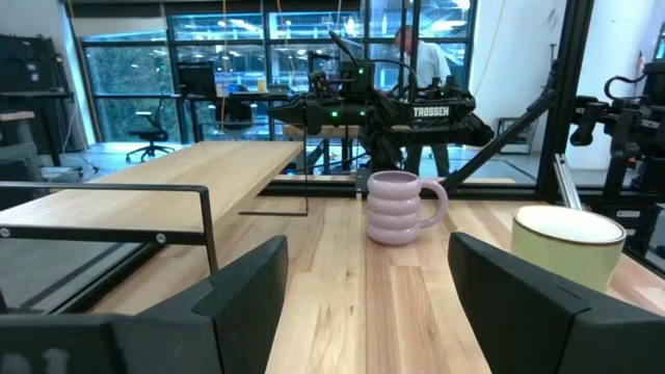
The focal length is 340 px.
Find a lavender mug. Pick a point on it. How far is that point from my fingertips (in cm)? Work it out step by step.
Where the fingertips would meet: at (367, 249), depth ≈ 11.0 cm
Lavender mug: at (396, 223), depth ≈ 53.2 cm
Forward = object depth − fingertip depth = 53.2 − 11.0 = 42.2 cm
Right of the fingertips ≈ 8.5 cm
Down from the fingertips ≈ 3.3 cm
Total distance = √(forward² + right² + down²) = √(42.2² + 8.5² + 3.3²) = 43.2 cm
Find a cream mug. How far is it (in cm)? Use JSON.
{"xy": [566, 239], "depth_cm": 30.3}
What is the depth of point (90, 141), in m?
4.20
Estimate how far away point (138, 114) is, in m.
4.09
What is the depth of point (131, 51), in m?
4.04
